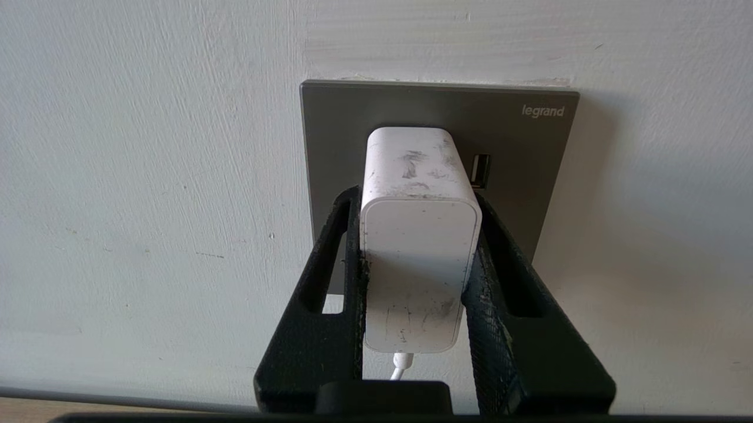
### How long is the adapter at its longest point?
I'd say 7.2 cm.

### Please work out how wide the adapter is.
Approximately 3.0 cm.

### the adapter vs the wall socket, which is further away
Farther: the wall socket

